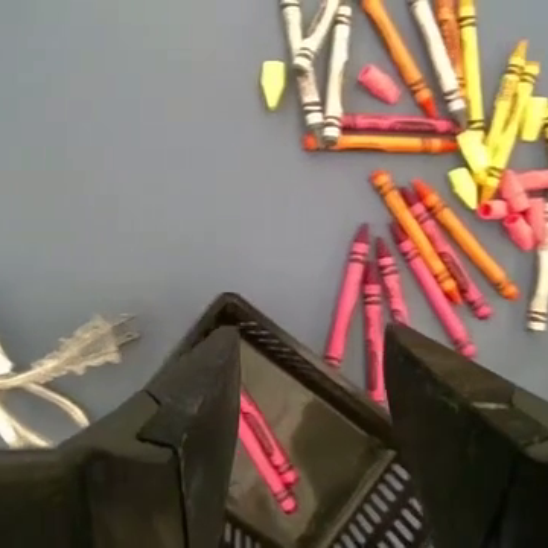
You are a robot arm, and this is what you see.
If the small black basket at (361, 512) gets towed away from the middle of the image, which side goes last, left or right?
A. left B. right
A.

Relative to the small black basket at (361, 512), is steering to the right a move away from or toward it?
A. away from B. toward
B.

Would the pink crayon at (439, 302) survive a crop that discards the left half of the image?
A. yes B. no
A.

